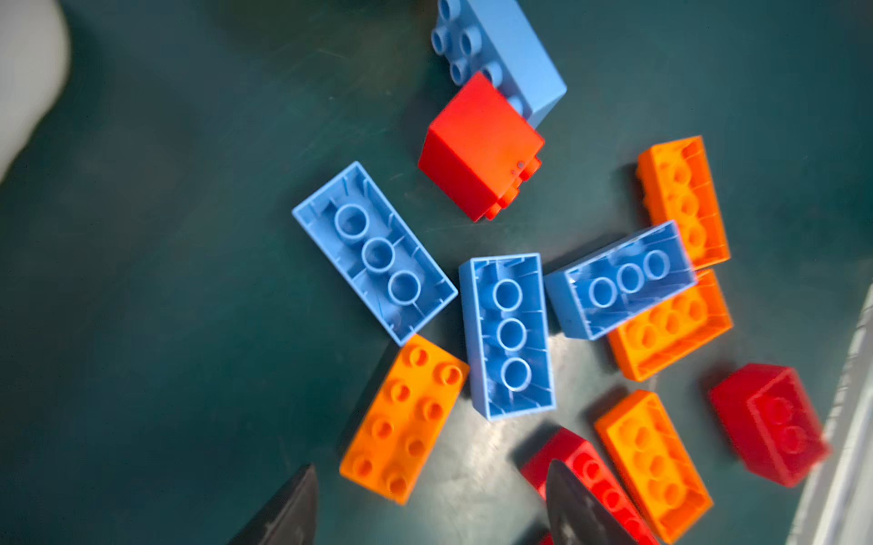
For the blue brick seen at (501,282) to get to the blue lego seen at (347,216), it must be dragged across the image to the left.
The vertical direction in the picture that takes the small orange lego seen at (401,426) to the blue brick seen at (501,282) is up.
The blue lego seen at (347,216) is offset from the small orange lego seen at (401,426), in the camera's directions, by 2.1 cm left, 8.2 cm up and 0.9 cm back.
